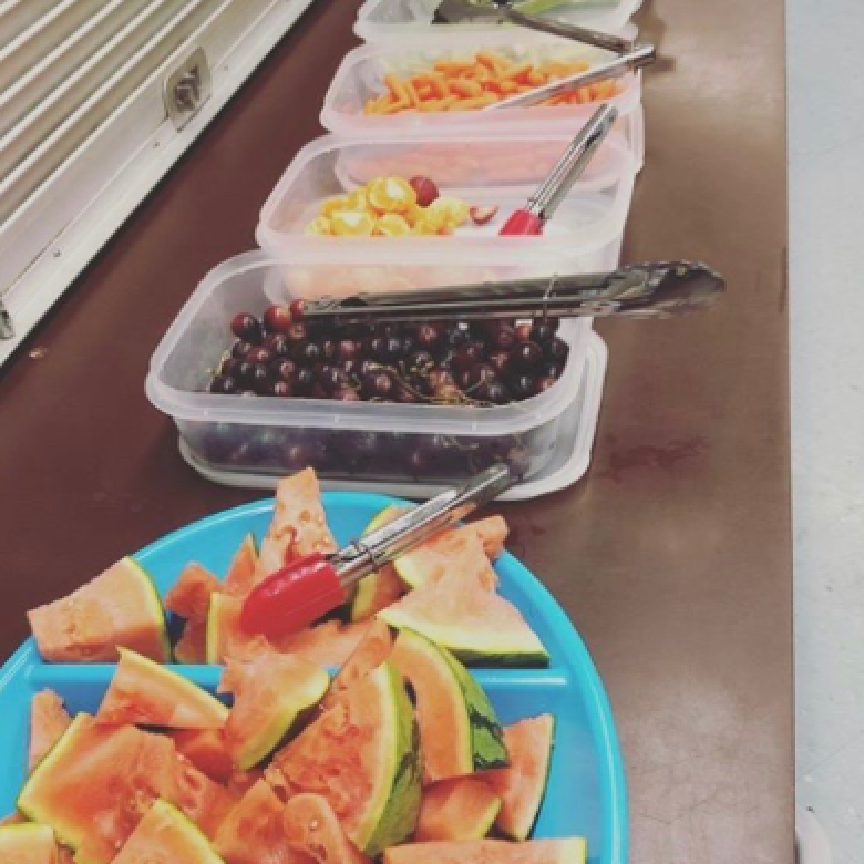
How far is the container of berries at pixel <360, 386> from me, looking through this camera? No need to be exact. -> 112 cm
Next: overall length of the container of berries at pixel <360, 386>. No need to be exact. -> 31 cm
